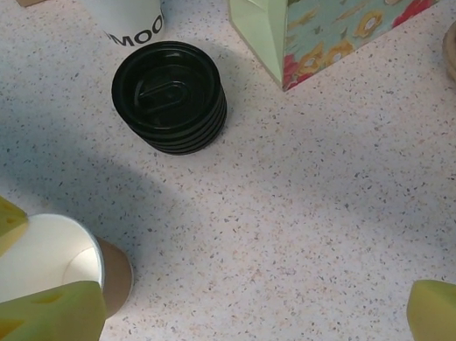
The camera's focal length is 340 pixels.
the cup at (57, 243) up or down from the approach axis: Down.
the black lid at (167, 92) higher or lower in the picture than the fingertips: Higher.
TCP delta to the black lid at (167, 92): Left 3.0 inches, up 0.0 inches and forward 9.2 inches.
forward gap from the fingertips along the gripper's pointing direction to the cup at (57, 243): 5.6 inches.
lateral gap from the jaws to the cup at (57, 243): Left 6.0 inches.
